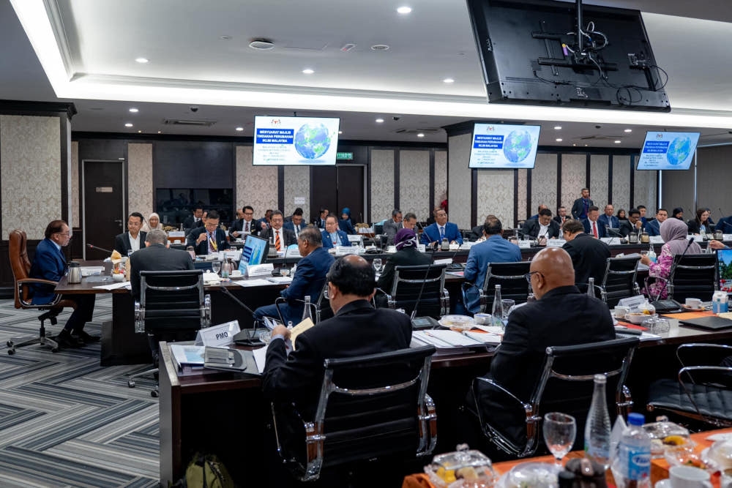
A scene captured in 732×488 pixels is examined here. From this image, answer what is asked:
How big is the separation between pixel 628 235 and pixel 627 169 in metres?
8.35

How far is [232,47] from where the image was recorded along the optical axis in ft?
23.1

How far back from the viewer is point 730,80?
30.2 ft

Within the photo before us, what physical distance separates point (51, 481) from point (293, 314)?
192 centimetres

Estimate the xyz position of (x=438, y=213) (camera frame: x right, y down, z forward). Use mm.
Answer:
(1048, -442, 9133)

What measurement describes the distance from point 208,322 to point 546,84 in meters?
2.91

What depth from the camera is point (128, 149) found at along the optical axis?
1363 centimetres

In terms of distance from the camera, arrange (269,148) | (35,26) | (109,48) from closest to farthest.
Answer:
(35,26), (109,48), (269,148)

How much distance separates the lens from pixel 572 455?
1.80m

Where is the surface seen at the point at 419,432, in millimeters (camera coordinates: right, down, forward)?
(195, 684, 2301)

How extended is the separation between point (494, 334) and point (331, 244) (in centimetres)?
580

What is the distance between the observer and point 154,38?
664 centimetres

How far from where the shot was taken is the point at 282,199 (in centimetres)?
1474

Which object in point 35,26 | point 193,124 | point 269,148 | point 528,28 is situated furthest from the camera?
point 193,124

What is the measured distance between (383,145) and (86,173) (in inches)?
264

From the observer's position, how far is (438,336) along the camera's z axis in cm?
299

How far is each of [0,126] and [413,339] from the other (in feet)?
26.9

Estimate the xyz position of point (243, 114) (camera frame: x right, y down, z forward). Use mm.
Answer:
(-1993, -2106, 10320)

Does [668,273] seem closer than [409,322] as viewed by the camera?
No

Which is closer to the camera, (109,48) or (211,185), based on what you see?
(109,48)

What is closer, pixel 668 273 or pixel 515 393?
pixel 515 393

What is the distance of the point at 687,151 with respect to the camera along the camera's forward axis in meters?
12.7

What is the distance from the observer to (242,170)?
47.2ft
